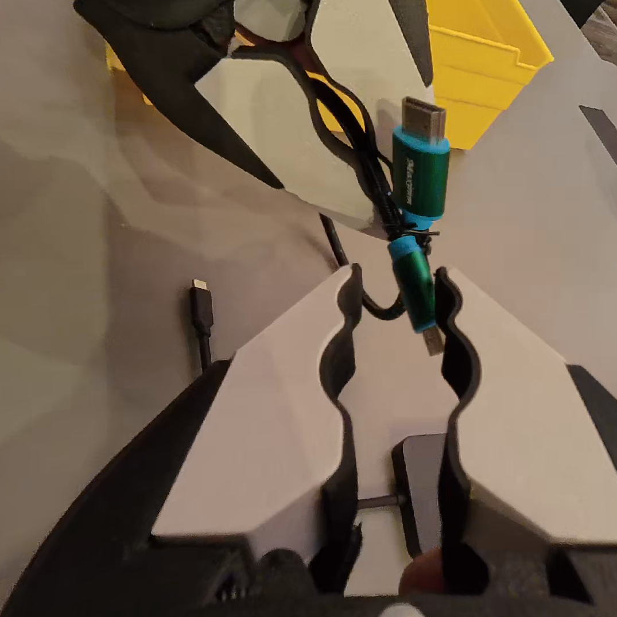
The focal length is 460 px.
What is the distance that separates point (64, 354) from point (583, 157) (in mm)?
517

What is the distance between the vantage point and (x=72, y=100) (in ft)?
1.057

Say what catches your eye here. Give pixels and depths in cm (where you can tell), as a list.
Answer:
- green plug [415,291]: 14.7 cm
- yellow bin [474,35]
- black switch [418,488]: 22.4 cm

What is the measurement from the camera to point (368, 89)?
149 millimetres

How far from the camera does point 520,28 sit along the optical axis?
1.143 ft

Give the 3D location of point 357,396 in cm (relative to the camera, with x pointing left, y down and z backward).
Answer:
(-3.1, 5.0, -25.8)

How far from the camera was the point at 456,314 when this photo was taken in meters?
0.105

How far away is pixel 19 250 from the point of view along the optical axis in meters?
0.261

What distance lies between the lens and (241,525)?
6.7 cm

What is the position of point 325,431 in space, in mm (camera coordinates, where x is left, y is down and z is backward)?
(-4, 21, -79)

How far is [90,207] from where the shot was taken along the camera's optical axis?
28.4 centimetres

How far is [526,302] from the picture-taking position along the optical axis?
1.081 ft

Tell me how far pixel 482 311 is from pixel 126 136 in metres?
0.282
